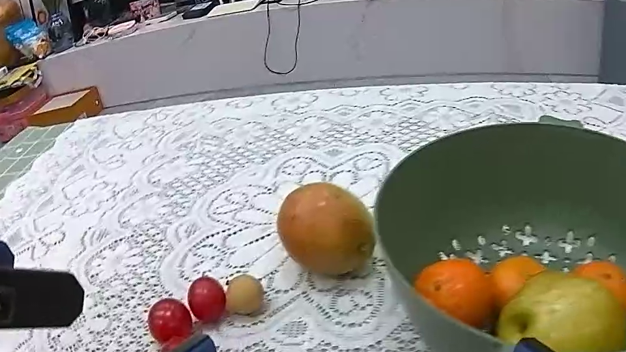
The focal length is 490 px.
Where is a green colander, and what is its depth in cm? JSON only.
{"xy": [563, 194], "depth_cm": 33.0}
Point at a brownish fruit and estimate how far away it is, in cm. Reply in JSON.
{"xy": [324, 226], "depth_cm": 30.9}
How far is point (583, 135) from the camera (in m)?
0.307
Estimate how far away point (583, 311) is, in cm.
20.2
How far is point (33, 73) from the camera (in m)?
1.789
